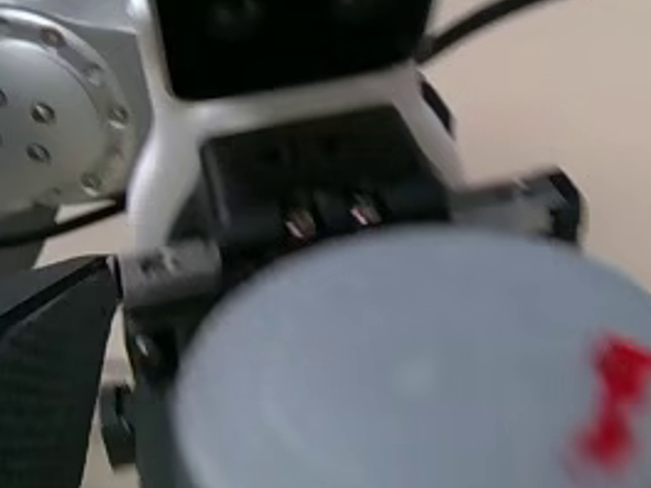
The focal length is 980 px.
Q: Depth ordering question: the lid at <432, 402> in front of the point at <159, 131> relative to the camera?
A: Yes.
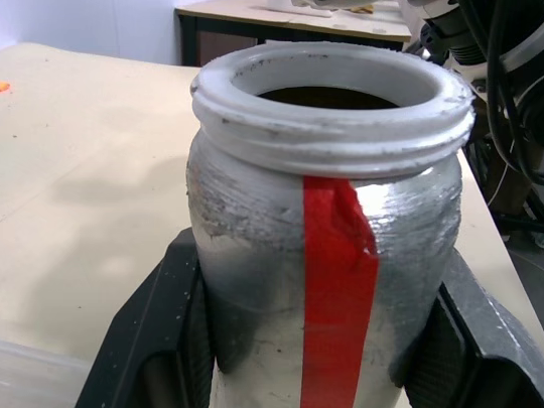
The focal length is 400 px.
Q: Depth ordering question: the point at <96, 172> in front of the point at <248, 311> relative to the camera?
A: No.
